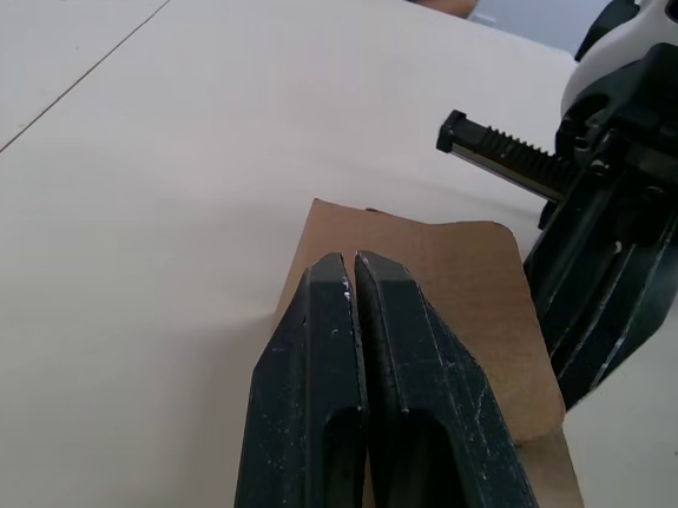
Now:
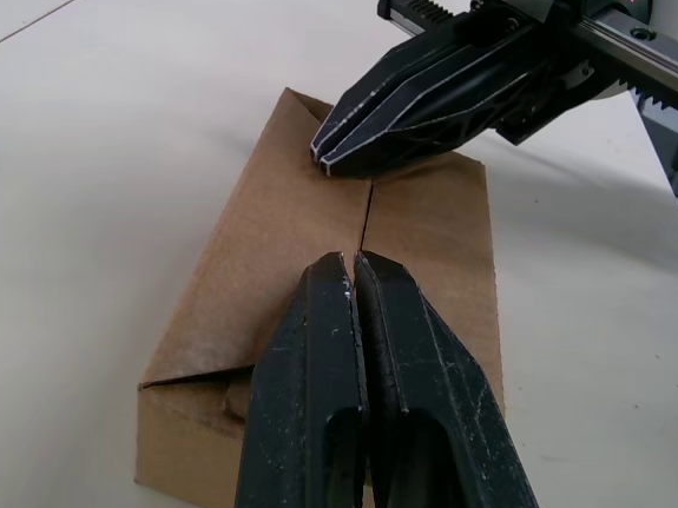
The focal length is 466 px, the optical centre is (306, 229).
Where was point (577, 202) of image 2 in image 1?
hidden
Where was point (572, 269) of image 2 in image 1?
hidden
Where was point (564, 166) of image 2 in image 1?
hidden
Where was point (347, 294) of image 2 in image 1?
on the gripper
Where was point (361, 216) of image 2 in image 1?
hidden
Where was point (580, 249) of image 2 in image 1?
hidden
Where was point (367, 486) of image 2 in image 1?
on the gripper
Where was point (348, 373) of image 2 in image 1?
on the gripper
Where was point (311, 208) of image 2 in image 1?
hidden
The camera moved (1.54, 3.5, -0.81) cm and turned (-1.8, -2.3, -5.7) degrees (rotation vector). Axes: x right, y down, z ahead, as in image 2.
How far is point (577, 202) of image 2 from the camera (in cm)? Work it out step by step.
In image 1: hidden, so can't triangulate
Depth ≈ 28.4 cm
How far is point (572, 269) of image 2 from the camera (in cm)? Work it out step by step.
In image 1: hidden, so can't triangulate
Depth ≈ 23.7 cm
